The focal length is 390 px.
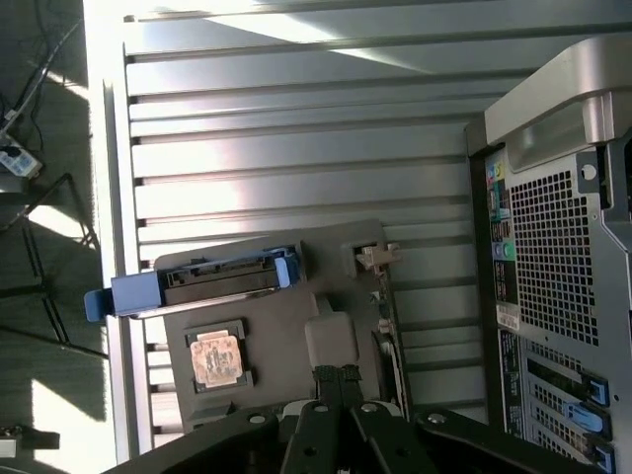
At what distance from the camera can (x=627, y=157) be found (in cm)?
22.7

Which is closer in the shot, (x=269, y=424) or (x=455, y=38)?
(x=269, y=424)

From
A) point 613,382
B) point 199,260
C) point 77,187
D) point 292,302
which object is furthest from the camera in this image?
point 77,187

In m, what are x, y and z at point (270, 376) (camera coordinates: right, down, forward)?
(-0.042, 0.126, 0.363)

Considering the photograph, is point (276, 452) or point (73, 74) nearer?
point (276, 452)

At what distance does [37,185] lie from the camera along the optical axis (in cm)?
120.2

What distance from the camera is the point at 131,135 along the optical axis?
374 mm

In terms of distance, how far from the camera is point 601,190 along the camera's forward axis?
22.3 cm

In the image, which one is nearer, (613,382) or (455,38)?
(613,382)

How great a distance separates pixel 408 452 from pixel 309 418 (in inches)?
1.06

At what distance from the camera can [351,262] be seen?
1.138 feet

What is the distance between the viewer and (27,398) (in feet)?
3.93

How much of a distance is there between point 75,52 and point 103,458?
1276 millimetres

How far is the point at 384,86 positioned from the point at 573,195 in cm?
20.4

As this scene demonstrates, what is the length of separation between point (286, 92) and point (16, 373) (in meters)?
1.34

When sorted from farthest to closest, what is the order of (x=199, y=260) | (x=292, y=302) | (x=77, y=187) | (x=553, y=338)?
(x=77, y=187)
(x=292, y=302)
(x=199, y=260)
(x=553, y=338)

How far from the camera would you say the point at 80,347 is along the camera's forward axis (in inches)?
42.41

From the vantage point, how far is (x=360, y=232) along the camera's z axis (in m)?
0.37

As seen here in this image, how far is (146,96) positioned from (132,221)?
0.12 meters

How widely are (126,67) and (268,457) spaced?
0.40 metres

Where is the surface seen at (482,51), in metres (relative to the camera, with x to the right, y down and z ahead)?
(0.163, -0.185, 0.376)

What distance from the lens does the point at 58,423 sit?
3.930 feet

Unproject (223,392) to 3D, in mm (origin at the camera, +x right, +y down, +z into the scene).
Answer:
(-83, 137, 352)
